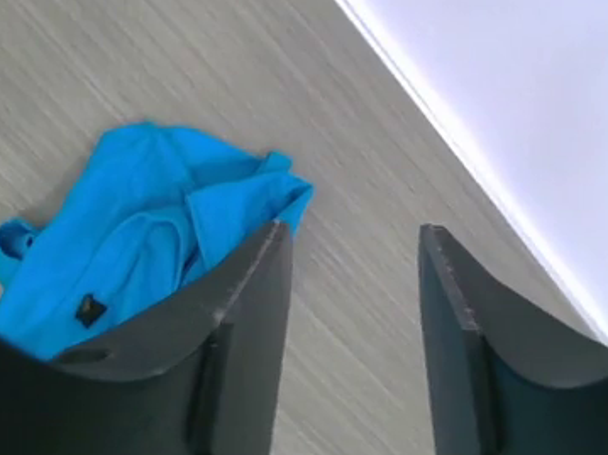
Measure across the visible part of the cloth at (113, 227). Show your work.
Actual span ~ 18.6 cm
Endpoints: (1, 285), (251, 156)
Span in pixels = sqrt((251 - 1)**2 + (285 - 156)**2) = 281 px
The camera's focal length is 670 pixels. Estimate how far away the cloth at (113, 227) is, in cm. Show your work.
Depth = focal length * actual span / span in pixels = 670 * 18.6 / 281 = 44.3 cm
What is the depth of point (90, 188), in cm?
41.5
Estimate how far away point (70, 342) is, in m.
0.388
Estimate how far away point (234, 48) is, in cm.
51.7
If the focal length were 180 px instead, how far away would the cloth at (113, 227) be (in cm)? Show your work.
Depth = focal length * actual span / span in pixels = 180 * 18.6 / 281 = 11.9 cm
